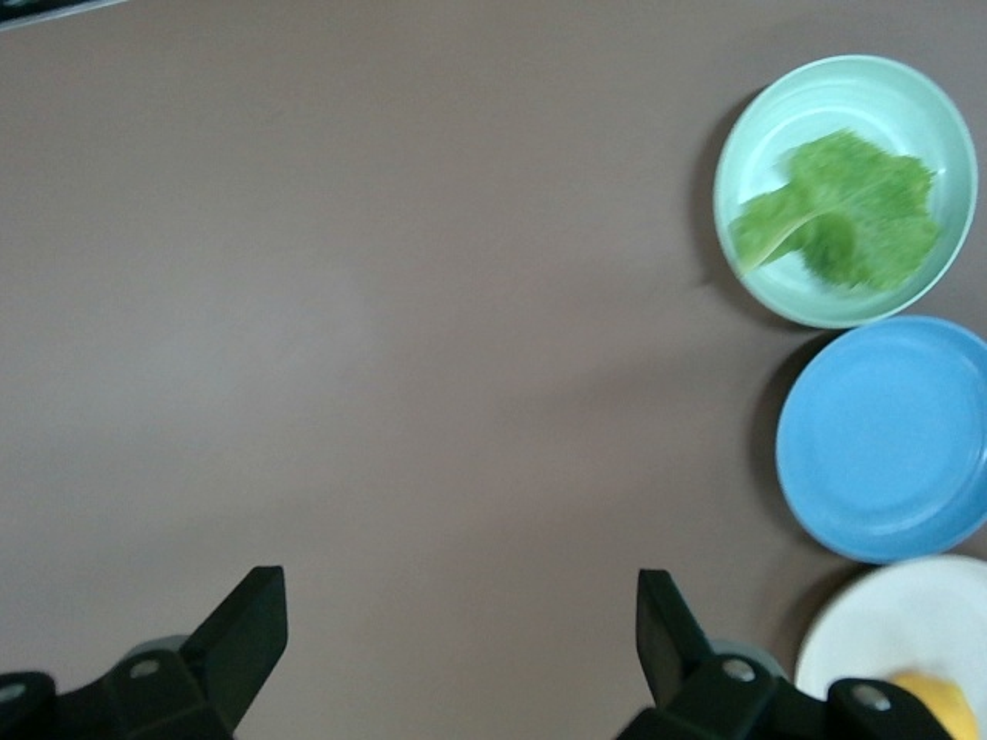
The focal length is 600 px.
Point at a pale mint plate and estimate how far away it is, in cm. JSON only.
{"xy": [872, 96], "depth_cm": 44.9}
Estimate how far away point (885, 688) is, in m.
0.095
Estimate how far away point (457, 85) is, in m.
0.453
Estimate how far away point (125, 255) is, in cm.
46.1
